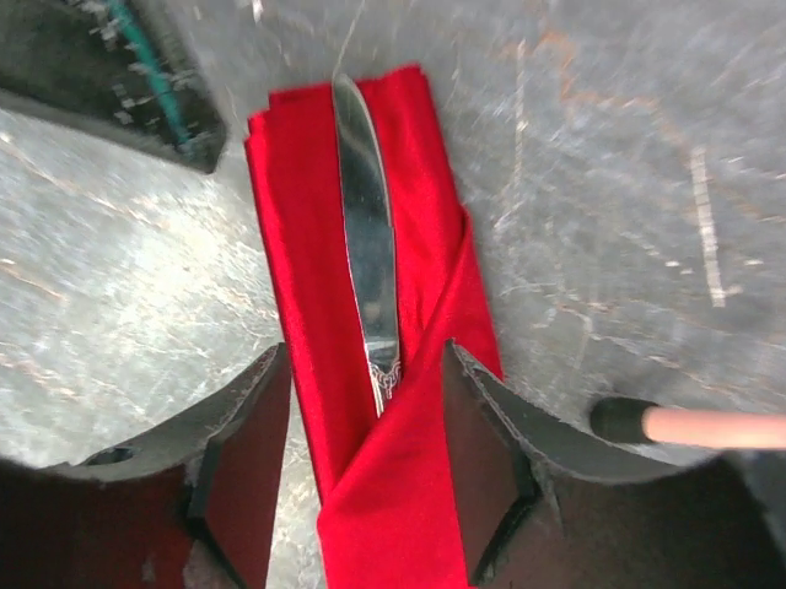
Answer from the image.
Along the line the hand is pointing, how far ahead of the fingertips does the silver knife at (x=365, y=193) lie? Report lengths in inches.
The gripper's remaining advance to be level with the silver knife at (x=365, y=193) is 3.7 inches.
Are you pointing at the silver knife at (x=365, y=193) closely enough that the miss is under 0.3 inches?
no
